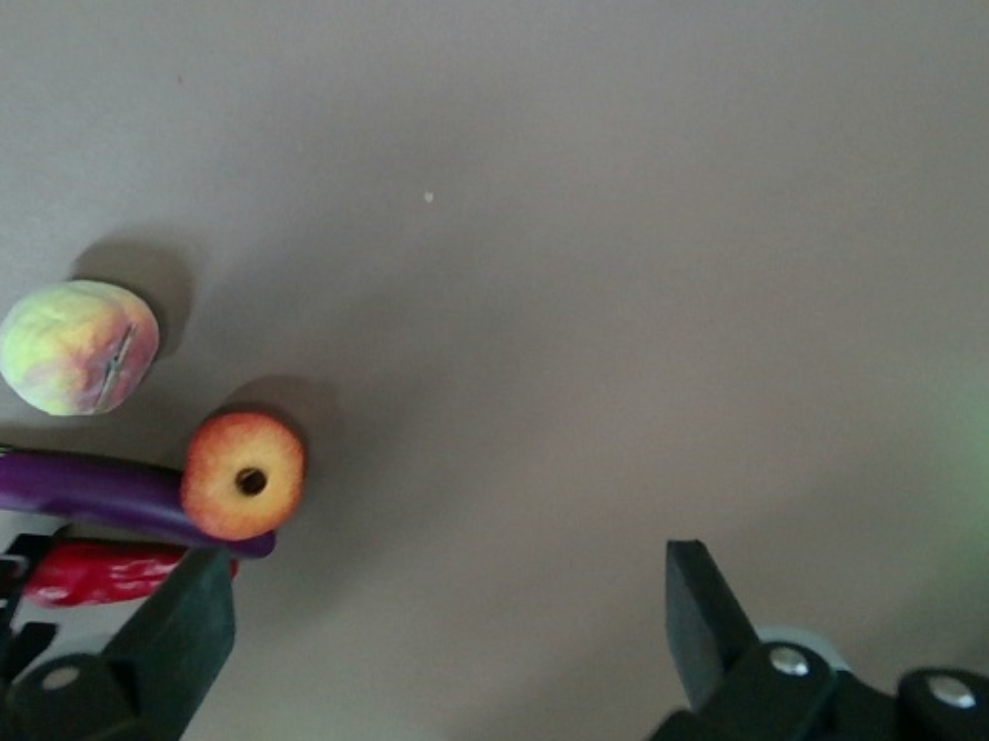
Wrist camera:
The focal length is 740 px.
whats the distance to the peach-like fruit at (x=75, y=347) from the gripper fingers 29.8 centimetres
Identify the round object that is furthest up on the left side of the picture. It is a peach, or a realistic model of one.
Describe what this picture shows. A robot gripper's two dark fingers reach over a plain greyish surface, with a peach-like fruit, an apple-like red and yellow fruit, a long purple eggplant-like object and a red chili-like pepper at the left.
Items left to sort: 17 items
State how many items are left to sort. 17 items
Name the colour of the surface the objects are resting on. Greyish beige
